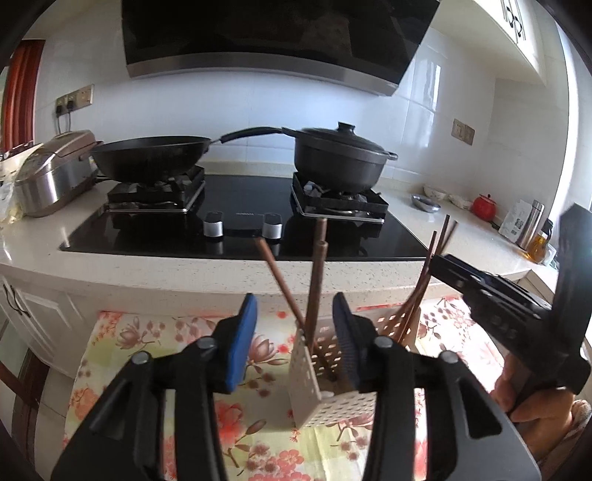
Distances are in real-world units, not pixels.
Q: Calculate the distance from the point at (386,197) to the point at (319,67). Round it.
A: 50 centimetres
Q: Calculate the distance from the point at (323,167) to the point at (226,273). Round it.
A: 30 centimetres
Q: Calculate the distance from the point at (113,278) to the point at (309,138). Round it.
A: 45 centimetres
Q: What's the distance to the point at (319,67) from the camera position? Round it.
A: 54 centimetres
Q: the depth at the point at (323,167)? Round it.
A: 47 centimetres
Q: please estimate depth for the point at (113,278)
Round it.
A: 26 centimetres
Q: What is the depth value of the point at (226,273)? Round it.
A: 32 centimetres
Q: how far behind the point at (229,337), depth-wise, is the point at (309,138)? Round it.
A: 37 centimetres
